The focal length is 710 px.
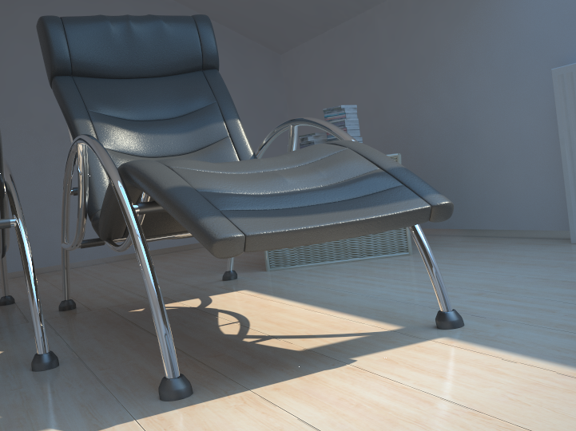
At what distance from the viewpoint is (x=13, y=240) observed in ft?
16.6

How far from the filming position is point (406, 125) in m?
4.44

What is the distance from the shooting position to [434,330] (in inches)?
74.4

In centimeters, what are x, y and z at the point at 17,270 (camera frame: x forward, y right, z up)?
(508, -191, -39)

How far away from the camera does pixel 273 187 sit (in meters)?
1.79

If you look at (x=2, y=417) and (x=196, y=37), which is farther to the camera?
(x=196, y=37)

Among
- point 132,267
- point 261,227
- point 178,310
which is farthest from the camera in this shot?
point 132,267

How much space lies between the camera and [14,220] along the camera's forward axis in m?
2.23

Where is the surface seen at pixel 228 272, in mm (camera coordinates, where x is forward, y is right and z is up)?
(3436, -284, -275)

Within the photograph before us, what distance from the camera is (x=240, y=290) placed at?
305cm

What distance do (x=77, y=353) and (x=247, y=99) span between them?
3.89m

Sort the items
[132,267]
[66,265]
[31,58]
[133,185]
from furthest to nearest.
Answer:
[31,58], [132,267], [66,265], [133,185]

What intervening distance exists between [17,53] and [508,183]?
3.53 metres

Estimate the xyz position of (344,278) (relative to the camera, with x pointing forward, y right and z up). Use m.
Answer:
(3.03, 0.24, -0.27)

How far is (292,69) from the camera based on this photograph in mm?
5771

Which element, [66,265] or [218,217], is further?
[66,265]

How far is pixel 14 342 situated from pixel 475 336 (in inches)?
63.8

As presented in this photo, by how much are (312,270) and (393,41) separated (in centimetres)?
179

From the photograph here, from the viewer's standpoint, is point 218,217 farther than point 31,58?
No

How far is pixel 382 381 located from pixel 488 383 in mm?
222

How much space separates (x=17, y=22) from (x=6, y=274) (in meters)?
2.35

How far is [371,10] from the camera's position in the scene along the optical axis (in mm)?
4623

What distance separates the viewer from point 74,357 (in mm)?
2129
